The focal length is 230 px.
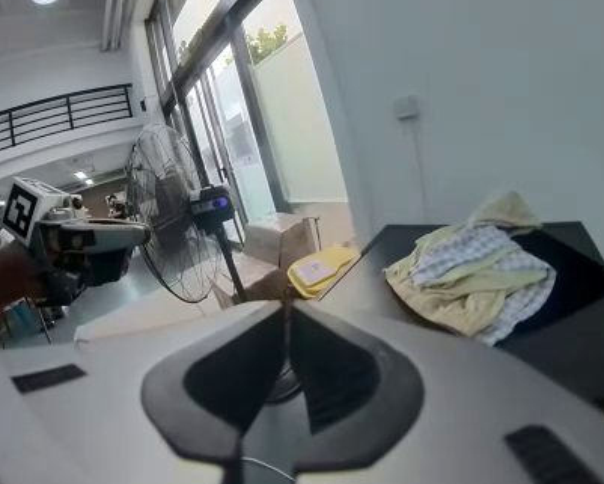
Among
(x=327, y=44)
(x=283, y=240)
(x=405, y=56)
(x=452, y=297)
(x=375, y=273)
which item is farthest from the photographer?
(x=283, y=240)

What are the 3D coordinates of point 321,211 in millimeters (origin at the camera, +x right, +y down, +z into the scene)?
(160, -241, 1829)

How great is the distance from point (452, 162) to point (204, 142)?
2818mm

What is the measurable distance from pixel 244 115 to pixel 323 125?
91.1 cm

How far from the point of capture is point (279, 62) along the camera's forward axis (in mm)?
1364

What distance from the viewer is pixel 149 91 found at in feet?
9.515

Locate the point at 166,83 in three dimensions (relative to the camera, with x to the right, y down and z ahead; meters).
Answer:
(-2.247, -2.498, 2.747)

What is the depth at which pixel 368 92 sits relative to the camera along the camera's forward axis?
814 millimetres

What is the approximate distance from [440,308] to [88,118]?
225.14 inches

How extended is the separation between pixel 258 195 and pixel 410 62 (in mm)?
1880

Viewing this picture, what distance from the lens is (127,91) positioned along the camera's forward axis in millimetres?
3279

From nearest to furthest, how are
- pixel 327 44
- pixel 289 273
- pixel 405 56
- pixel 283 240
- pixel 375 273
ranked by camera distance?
pixel 375 273 < pixel 405 56 < pixel 327 44 < pixel 289 273 < pixel 283 240

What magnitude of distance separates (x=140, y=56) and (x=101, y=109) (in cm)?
145.0

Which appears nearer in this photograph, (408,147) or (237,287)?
(408,147)

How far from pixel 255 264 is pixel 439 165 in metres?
1.307

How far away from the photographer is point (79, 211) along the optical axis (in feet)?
0.750

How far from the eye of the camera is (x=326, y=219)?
1.832 m

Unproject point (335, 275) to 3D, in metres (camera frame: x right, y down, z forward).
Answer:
(0.162, 0.165, 1.132)

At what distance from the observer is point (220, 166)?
2471 mm

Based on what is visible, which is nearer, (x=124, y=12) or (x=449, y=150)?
(x=449, y=150)

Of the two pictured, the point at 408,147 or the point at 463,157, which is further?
the point at 408,147

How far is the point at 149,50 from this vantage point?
8.711 ft

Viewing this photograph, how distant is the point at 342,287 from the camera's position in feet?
1.811
